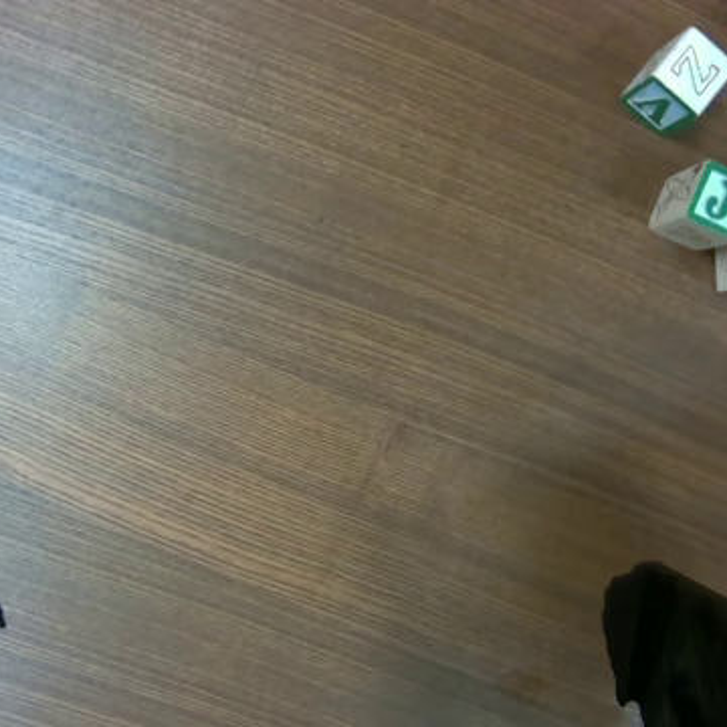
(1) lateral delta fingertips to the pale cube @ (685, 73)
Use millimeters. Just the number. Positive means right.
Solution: +177
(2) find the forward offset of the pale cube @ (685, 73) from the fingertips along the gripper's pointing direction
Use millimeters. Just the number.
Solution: 263
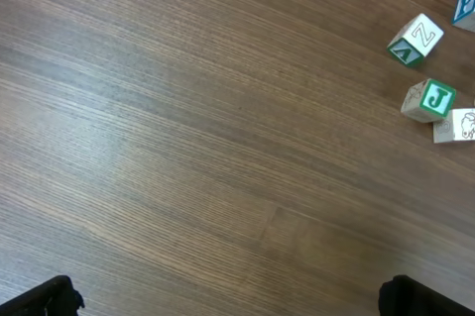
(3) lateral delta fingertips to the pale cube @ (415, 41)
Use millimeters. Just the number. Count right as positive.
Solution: +173
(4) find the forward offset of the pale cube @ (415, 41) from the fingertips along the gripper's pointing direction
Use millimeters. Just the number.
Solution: 261
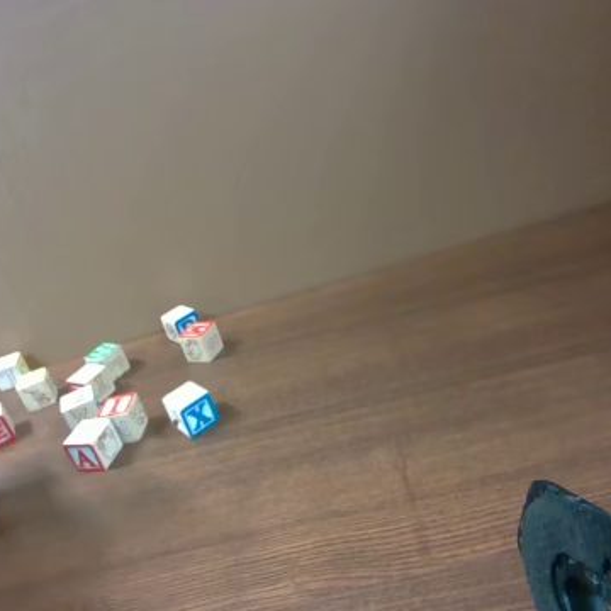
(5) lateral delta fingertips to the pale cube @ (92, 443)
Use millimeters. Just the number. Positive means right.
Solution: -127
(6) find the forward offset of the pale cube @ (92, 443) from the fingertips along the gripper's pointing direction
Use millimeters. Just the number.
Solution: 269
